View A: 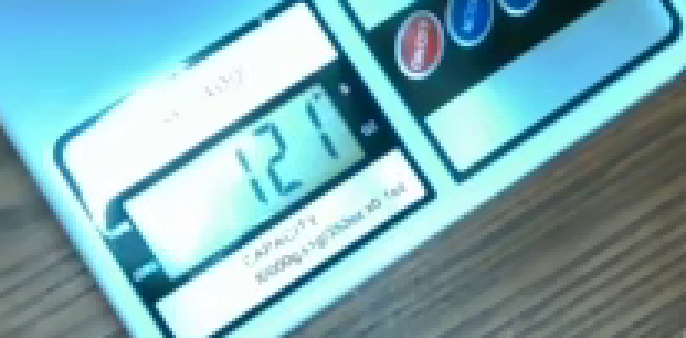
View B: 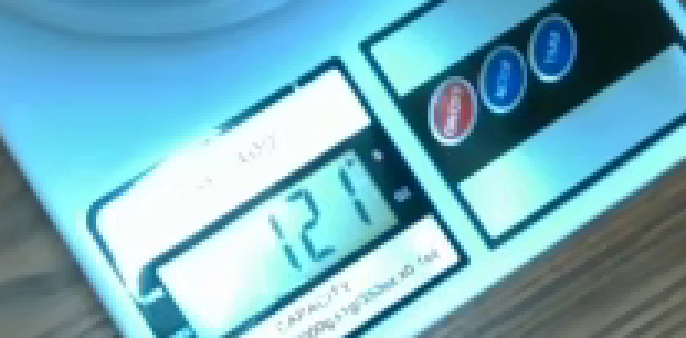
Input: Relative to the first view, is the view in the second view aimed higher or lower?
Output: Higher
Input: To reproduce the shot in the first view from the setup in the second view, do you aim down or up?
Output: Down
